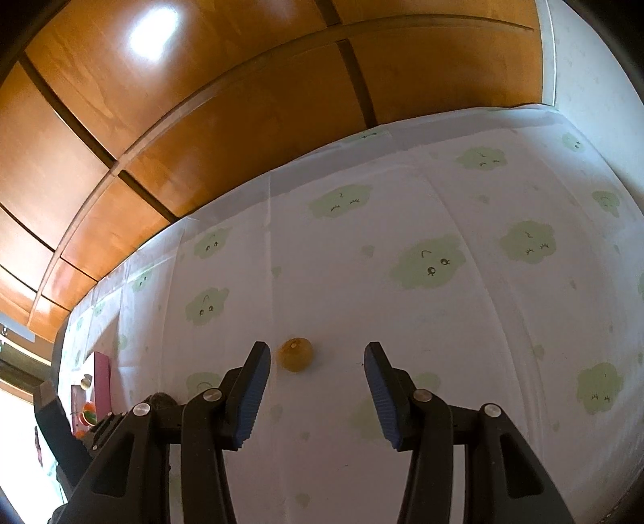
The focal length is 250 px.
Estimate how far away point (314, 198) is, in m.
0.27
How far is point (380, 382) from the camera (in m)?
0.09
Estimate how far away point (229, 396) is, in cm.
7.5
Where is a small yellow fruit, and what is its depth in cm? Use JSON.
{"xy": [296, 354], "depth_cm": 17.7}
